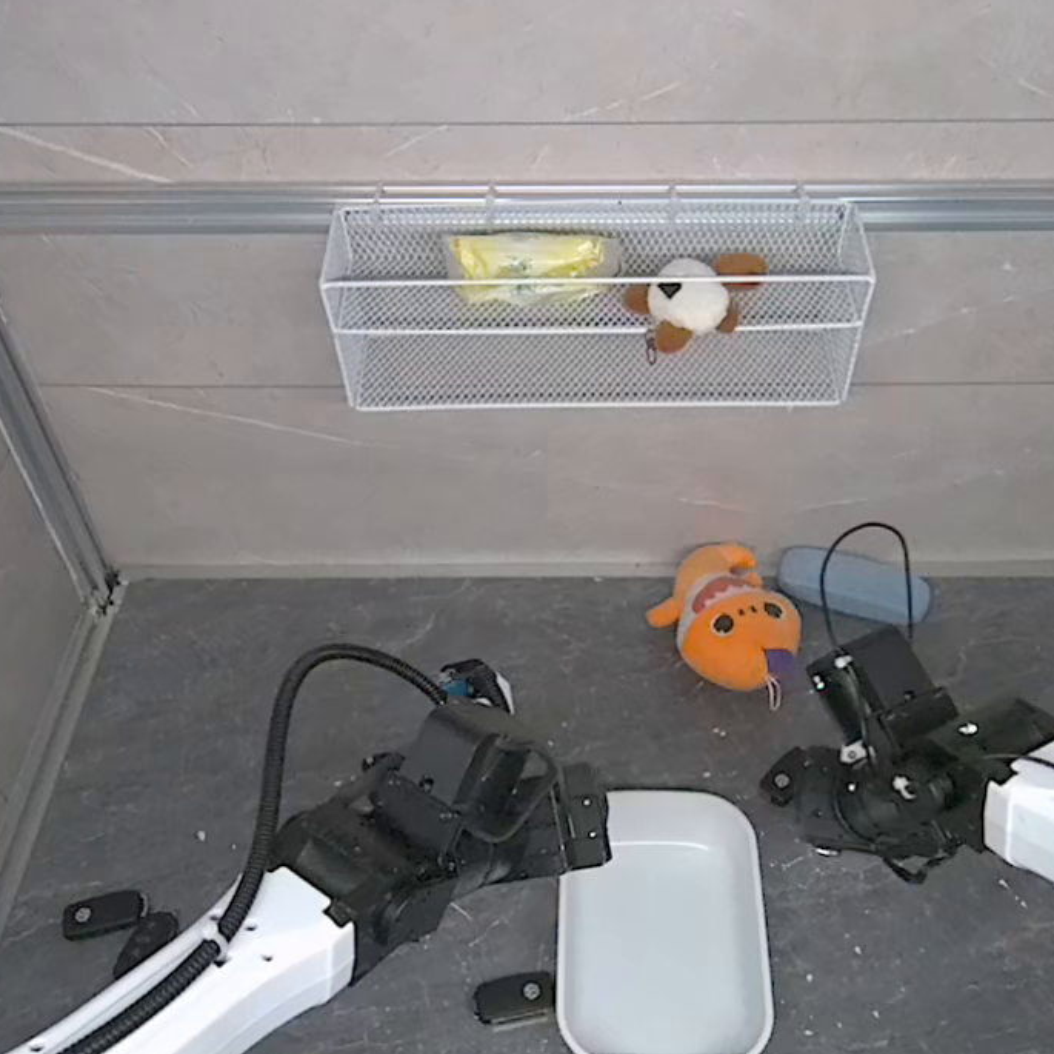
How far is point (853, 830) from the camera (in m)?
0.773
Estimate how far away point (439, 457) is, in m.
1.165
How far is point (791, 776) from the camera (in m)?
1.044
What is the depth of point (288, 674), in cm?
63.7
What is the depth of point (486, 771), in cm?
61.8
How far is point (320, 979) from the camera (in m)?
0.538
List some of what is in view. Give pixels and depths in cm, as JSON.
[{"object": "brown white plush dog", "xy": [674, 317], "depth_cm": 87.4}]
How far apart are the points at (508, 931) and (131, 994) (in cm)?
50.8
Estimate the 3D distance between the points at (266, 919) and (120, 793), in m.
0.598
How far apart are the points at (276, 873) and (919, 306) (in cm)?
79.3
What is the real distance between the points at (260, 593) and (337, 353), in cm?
38.4
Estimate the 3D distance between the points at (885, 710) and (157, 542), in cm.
87.0
